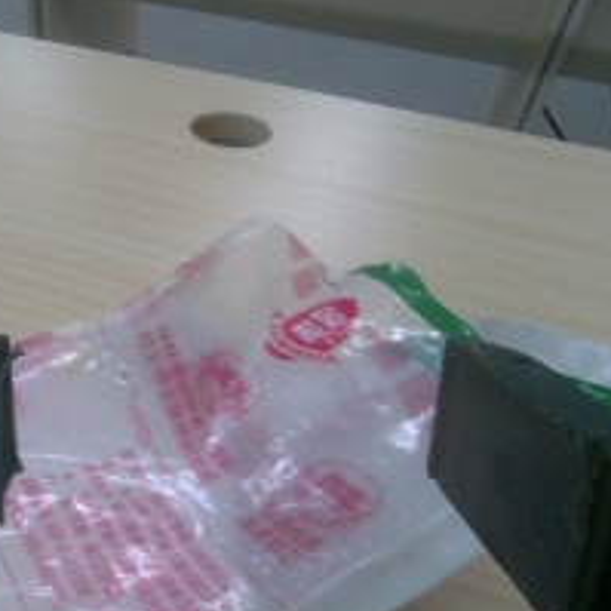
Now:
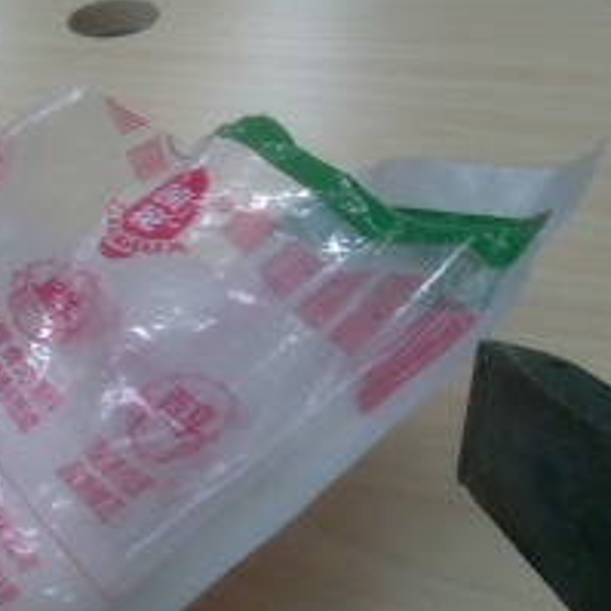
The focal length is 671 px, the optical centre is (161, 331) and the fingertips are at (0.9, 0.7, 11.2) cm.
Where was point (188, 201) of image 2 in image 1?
[342, 323]
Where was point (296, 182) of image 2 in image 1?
[427, 323]
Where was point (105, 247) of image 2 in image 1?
[270, 347]
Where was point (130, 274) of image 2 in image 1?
[292, 374]
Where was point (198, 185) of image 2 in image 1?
[350, 312]
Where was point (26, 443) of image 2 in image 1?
[206, 494]
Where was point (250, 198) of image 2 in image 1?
[391, 330]
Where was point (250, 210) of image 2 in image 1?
[390, 339]
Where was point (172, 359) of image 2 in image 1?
[327, 448]
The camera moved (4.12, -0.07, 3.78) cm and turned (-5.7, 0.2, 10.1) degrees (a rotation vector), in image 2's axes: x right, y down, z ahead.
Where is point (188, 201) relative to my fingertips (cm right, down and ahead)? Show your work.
Match in image 1: (342, 323)
Lens distortion: small
With the camera's turn undone = (342, 323) rotated by (5.7, -0.2, -10.1) degrees = (331, 225)
Disparity in x = 331 - 188 = 143 px
Pixels from centre = 331 - 161 = 170 px
Depth = (focal length * move right - pixels from centre * move ahead) / disparity = (671 * 4.12 - 170 * 3.78) / 143 = (2764.52 - 642.6) / 143 = 2121.92 / 143 = 14.8 cm
Right of the camera = (x - centre x) * depth / focal length = (188 - 161) * 14.8 / 671 = 0.6 cm
Down from the camera = (y - centre y) * depth / focal length = (201 - 331) * 14.8 / 671 = -2.9 cm
From the fingertips = (right, down, depth) - fingertips = (0.6, -2.9, 14.8) - (0.9, 0.7, 11.2) = (-0.3, -3.6, 3.6) cm
Is that point where the fingertips would close? no
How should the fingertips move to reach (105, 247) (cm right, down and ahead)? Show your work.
Match in image 1: (270, 347)
Lens distortion: small
With the camera's turn undone = (270, 347) rotated by (5.7, -0.2, -10.1) degrees = (263, 261)
Disparity in x = 263 - 105 = 158 px
Pixels from centre = 263 - 161 = 102 px
Depth = (focal length * move right - pixels from centre * move ahead) / disparity = (671 * 4.12 - 102 * 3.78) / 158 = (2764.52 - 385.56) / 158 = 2378.96 / 158 = 15.1 cm
Right of the camera = (x - centre x) * depth / focal length = (105 - 161) * 15.1 / 671 = -1.3 cm
Down from the camera = (y - centre y) * depth / focal length = (247 - 331) * 15.1 / 671 = -1.9 cm
From the fingertips = (right, down, depth) - fingertips = (-1.3, -1.9, 15.1) - (0.9, 0.7, 11.2) = (-2.2, -2.6, 3.9) cm
Is that point where the fingertips would close? no
